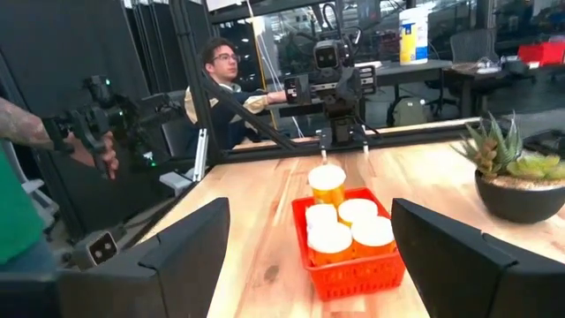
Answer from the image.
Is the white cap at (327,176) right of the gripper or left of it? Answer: right
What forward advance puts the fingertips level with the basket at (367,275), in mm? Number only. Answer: 135
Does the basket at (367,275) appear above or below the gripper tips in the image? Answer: below
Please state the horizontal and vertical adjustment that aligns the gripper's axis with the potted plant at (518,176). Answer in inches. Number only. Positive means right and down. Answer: 11.3, 3.6
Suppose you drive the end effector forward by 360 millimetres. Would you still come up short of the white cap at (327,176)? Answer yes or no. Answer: no
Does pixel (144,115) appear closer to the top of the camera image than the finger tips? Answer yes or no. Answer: yes
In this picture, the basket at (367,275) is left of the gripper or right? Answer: right
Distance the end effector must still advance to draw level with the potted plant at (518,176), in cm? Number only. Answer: 23.9
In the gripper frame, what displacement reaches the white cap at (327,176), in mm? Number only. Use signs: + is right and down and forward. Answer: 39, 89, 233
